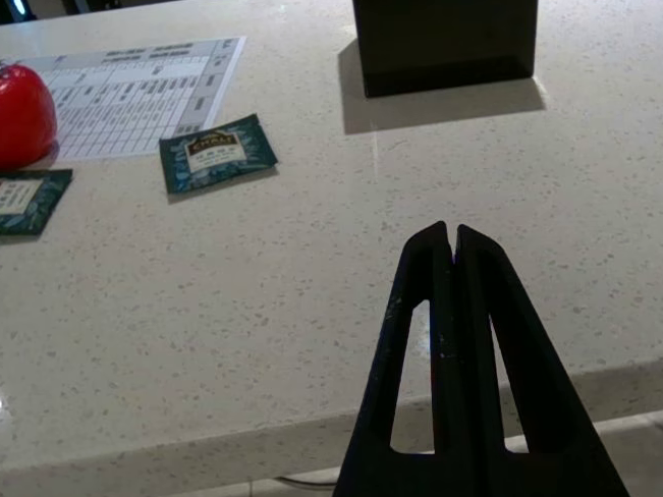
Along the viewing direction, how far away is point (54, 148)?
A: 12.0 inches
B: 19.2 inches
B: 19.2 inches
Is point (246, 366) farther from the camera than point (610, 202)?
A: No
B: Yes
A: No
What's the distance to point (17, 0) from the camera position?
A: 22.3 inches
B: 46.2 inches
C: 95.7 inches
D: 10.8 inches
B: 46.2 inches
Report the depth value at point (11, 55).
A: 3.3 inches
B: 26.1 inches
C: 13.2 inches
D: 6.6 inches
B: 26.1 inches
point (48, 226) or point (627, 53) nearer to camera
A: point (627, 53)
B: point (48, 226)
B: point (48, 226)
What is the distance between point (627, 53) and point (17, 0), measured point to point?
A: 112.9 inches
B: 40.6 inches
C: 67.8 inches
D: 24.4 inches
B: 40.6 inches
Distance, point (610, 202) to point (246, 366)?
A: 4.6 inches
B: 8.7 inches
B: 8.7 inches
